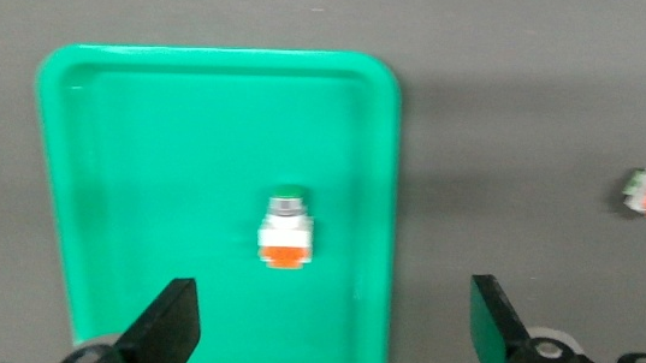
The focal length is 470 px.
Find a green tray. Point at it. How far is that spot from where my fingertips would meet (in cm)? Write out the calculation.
Where the fingertips would meet: pixel (336, 307), depth ≈ 16.4 cm
Green tray: pixel (159, 114), depth ≈ 37.3 cm
Forward = object depth - fingertip depth = 37.3 - 16.4 = 20.9 cm
Right of the fingertips ≈ -15.5 cm
Down from the fingertips ≈ -7.6 cm
Total distance = sqrt(forward^2 + right^2 + down^2) = sqrt(20.9^2 + (-15.5)^2 + (-7.6)^2) = 27.1 cm
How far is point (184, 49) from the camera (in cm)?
33.9
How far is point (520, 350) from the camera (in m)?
0.109
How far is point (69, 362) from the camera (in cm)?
10.4
